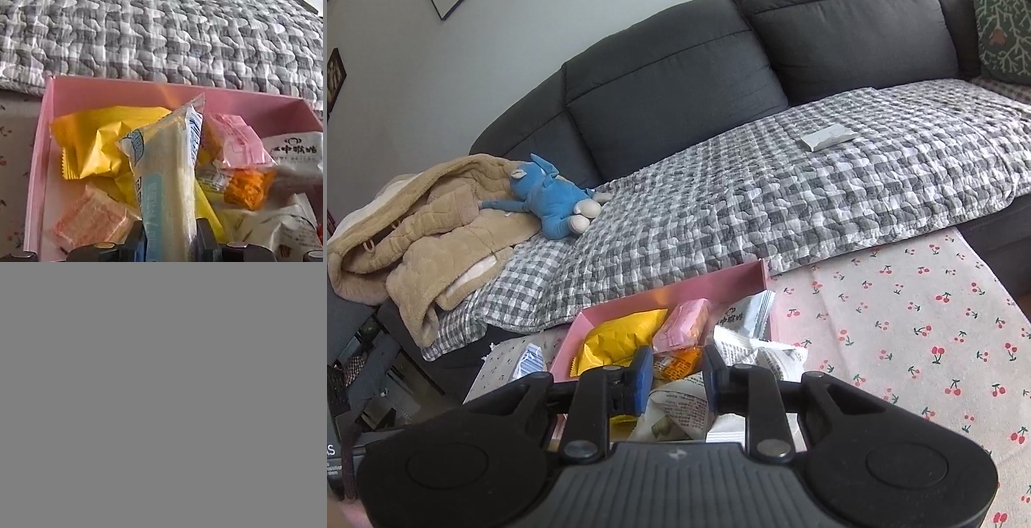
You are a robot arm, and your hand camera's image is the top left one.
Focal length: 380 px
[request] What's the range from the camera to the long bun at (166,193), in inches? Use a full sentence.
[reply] From the lens, the long bun at (166,193) is about 4.7in away.
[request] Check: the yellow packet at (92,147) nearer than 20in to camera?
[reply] yes
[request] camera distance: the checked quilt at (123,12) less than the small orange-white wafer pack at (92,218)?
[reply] no
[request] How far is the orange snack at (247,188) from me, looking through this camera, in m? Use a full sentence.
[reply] The camera sees the orange snack at (247,188) at a depth of 0.286m.
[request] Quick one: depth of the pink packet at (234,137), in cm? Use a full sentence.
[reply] The estimated depth of the pink packet at (234,137) from the camera is 29.6cm.
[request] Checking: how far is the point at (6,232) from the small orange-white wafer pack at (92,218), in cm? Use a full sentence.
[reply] The straight-line distance between the point at (6,232) and the small orange-white wafer pack at (92,218) is 6.9cm.
